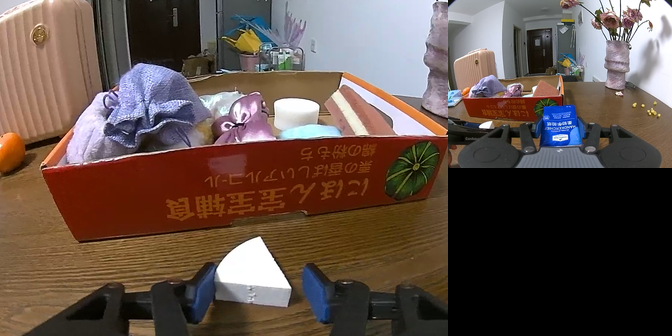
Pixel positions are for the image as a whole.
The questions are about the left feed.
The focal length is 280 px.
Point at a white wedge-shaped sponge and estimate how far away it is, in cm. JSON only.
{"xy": [252, 276], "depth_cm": 15.0}
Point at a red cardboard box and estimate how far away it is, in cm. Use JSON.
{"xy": [248, 190], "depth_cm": 18.9}
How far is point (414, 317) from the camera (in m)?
0.07
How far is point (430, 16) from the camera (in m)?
0.64
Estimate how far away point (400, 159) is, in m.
0.20
